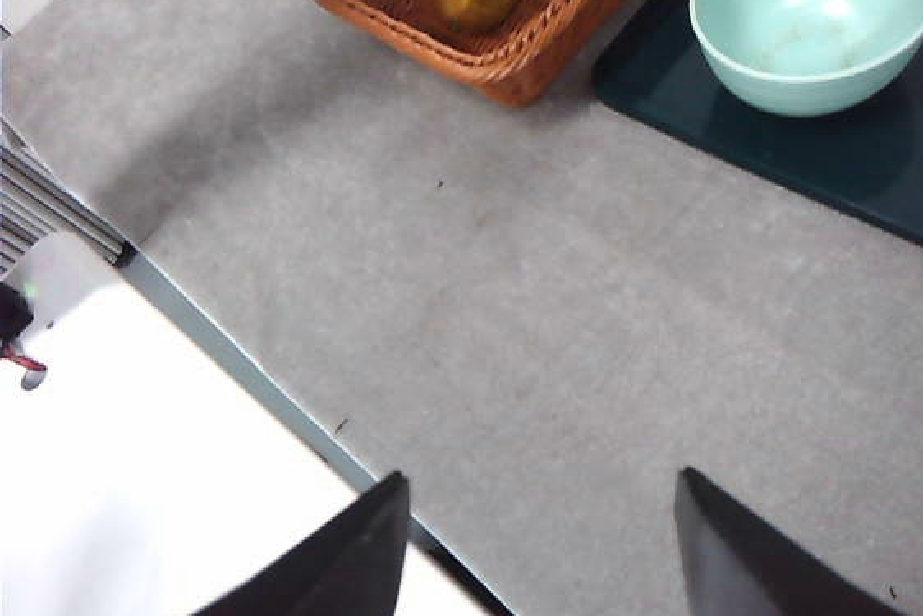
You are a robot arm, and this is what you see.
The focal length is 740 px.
The planar move that aligns the end effector with the bowl at (808, 13) is 15.4 cm to the right and 7.9 cm up.
Projected onto the approach axis, the distance from the fingertips to the bowl at (808, 13) comes to 35.4 cm.
